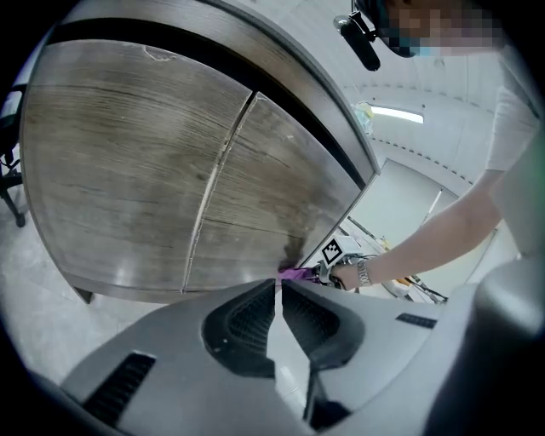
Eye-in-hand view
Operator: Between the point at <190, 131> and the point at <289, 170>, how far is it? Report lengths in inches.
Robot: I'd say 6.2 in.
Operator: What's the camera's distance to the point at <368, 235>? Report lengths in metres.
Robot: It's about 2.784 m away.
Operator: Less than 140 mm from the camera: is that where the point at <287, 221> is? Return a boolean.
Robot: false
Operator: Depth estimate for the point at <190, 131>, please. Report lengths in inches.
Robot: The depth is 4.7 in.
